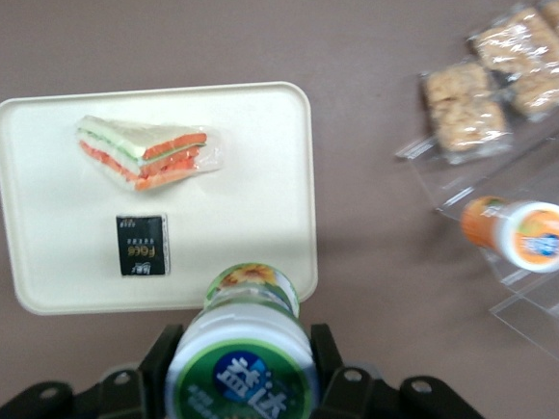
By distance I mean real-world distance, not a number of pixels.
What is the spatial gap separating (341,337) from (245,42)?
38.3cm

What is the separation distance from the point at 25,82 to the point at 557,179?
655 millimetres

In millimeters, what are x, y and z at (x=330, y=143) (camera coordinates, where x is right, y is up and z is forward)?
(61, 80, 448)

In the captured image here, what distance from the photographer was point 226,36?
0.433 metres

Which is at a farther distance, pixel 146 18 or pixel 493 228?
pixel 146 18

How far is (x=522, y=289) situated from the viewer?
466 millimetres

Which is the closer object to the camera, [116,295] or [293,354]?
[293,354]

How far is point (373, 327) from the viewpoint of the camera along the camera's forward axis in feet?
1.561

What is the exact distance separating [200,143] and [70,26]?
0.208 meters

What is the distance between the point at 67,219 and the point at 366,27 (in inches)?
16.93

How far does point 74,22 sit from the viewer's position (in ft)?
1.417

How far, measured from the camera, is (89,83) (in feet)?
1.445

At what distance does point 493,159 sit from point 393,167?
12.1 cm

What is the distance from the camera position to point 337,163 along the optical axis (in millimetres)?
451

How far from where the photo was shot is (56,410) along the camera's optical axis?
9.4 cm

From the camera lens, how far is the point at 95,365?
18.99 inches

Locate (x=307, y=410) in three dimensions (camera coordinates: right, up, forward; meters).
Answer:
(0.010, -0.068, 0.124)

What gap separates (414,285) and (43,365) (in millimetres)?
496

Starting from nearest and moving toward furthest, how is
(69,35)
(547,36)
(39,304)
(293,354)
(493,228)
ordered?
(293,354) < (493,228) < (547,36) < (69,35) < (39,304)

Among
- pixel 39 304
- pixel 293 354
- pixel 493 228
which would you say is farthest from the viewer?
pixel 39 304

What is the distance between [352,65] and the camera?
0.437 meters

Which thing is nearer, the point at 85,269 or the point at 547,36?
the point at 547,36

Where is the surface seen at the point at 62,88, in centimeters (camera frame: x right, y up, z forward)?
(-26.3, 14.7, 44.1)
